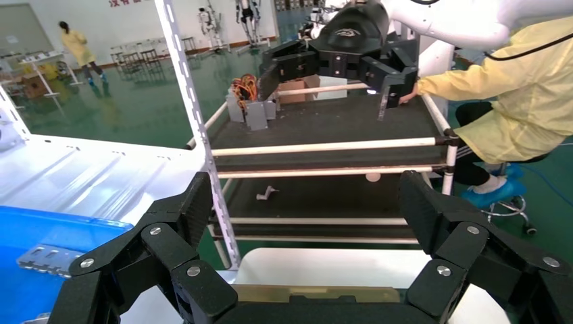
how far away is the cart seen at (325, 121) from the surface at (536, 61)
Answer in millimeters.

Roughly 975 mm in a straight line.

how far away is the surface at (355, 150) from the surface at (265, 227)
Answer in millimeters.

Roughly 717 mm in a straight line.

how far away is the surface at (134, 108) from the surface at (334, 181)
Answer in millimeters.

Roughly 4132 mm in a straight line.

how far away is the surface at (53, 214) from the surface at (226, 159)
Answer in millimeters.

Roughly 887 mm in a straight line.

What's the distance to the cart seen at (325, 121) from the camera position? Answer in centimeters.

It's about 161.8 cm away.

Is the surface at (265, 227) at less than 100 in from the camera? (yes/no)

yes

